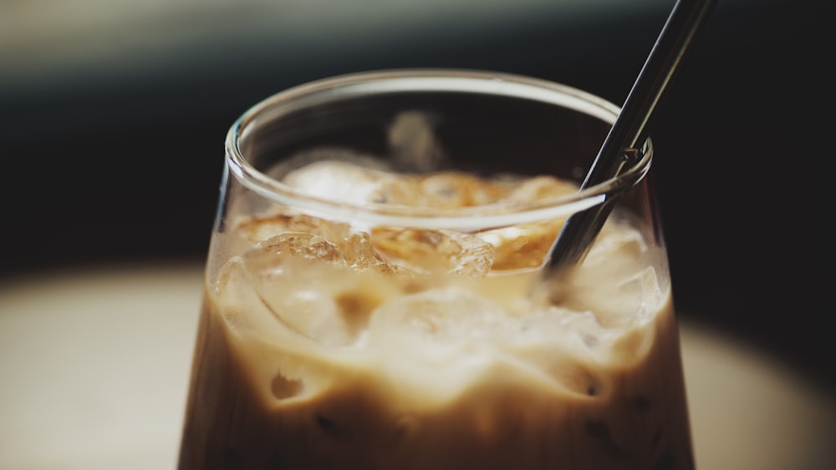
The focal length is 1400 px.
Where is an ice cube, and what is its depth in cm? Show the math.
Position in the image: (436, 321)
Endpoints: (369, 325), (507, 318)
Size in pixels = √((507 - 369)² + (325 - 318)²) = 138 px
Physical size ≈ 2.0 cm
Distance = focal length × physical size / size in pixels = 1400 × 2.0 / 138 = 20.3 cm
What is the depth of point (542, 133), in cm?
27.1
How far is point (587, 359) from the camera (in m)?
0.212
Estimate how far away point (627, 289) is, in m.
0.221
